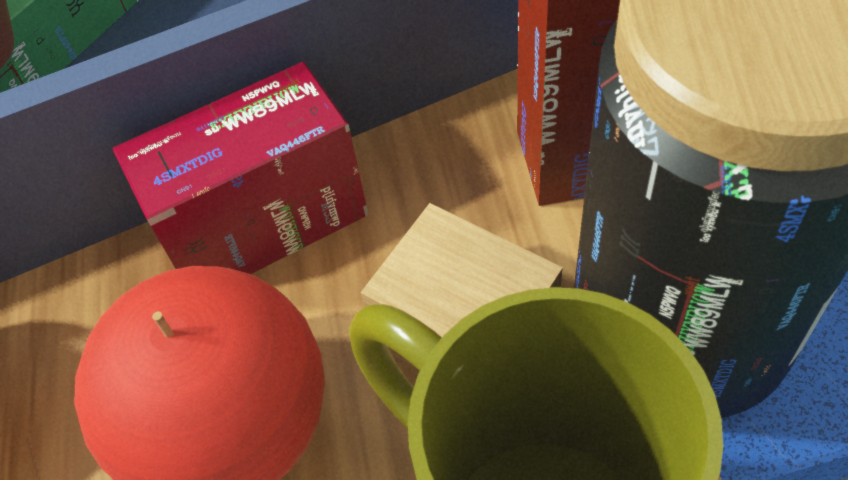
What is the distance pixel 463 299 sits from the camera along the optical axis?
281 mm

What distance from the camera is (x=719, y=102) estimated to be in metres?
0.181

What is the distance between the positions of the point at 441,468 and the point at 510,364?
0.034 meters

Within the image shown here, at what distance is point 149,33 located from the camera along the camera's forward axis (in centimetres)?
41.3

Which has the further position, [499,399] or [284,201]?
[284,201]

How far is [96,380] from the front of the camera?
250mm

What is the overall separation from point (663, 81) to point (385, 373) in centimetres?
12.1

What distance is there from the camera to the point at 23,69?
38.5cm

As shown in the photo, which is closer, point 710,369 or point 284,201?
point 710,369

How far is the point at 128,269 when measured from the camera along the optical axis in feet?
1.130

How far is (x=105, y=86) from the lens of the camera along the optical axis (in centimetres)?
29.9

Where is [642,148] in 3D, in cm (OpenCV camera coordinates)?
(4.8, -2.0, 20.1)

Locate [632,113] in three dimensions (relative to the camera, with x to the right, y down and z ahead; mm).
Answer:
(47, -28, 204)

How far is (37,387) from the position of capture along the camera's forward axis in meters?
0.320

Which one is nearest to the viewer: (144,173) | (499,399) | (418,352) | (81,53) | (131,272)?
(418,352)

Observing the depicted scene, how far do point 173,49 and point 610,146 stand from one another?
0.159 m

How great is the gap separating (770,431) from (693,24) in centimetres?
15.4
